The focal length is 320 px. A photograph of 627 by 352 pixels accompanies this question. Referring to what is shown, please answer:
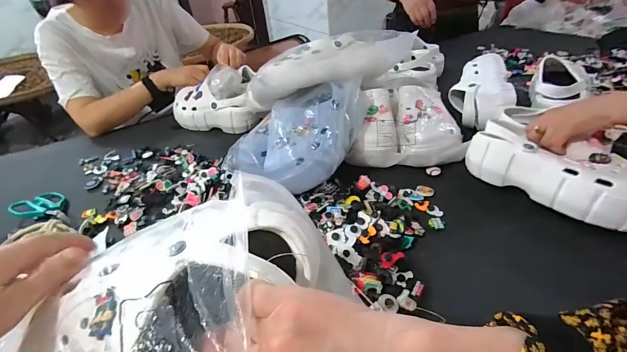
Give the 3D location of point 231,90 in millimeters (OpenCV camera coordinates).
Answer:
(-201, -210, 790)

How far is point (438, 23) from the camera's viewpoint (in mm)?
1309

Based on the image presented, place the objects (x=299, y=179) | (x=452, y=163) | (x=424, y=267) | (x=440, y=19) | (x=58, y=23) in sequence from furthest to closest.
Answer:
1. (x=440, y=19)
2. (x=58, y=23)
3. (x=452, y=163)
4. (x=299, y=179)
5. (x=424, y=267)

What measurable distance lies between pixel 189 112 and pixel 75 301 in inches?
26.37

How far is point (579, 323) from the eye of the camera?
0.173 meters

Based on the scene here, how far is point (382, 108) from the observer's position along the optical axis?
656mm

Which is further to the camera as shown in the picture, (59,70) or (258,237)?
(59,70)

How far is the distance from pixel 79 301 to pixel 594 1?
1832 mm

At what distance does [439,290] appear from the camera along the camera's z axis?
429mm

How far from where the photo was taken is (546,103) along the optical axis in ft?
2.228

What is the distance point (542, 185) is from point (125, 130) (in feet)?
3.238

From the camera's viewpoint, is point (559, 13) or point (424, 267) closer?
point (424, 267)

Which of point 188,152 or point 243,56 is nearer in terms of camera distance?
point 188,152

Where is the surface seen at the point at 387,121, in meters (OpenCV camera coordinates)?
(0.146, -0.107, 0.636)

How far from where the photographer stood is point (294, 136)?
1.816ft

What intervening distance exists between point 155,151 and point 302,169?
448 mm

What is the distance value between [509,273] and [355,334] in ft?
1.177

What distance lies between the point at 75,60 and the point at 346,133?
31.55 inches

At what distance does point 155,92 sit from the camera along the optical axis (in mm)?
876

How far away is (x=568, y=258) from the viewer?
17.17 inches

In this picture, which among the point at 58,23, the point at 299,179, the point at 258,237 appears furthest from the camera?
the point at 58,23

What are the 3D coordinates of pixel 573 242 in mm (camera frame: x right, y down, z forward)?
(357, 92, 443)

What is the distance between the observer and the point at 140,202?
0.614m
